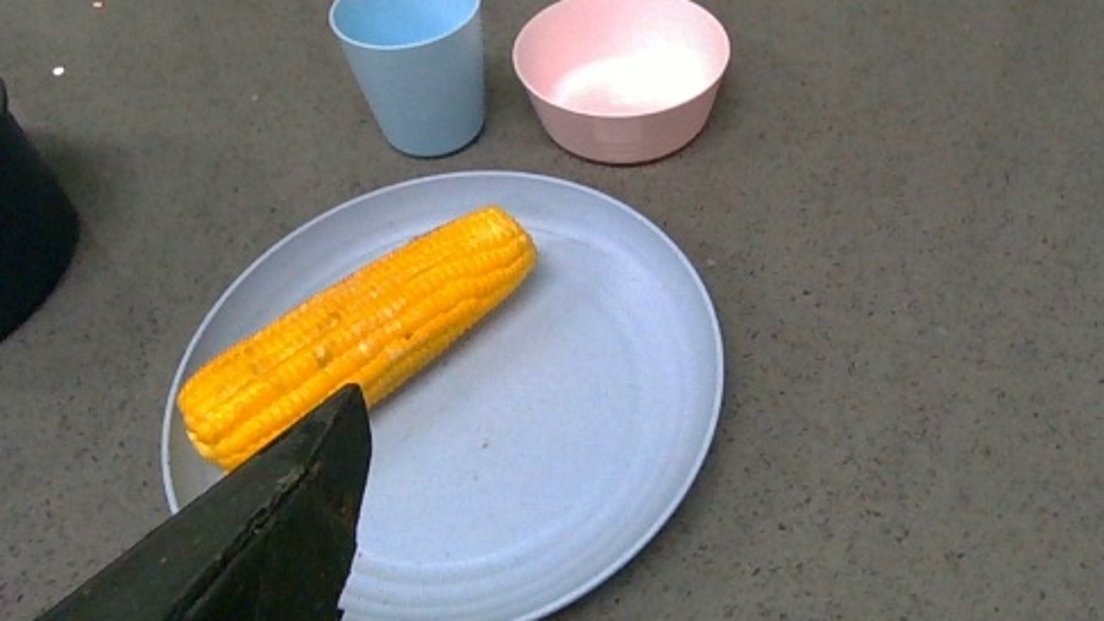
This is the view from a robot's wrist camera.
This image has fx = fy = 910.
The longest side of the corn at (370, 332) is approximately 0.154 metres.
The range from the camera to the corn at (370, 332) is 0.360 metres.
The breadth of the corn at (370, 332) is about 0.049 metres.
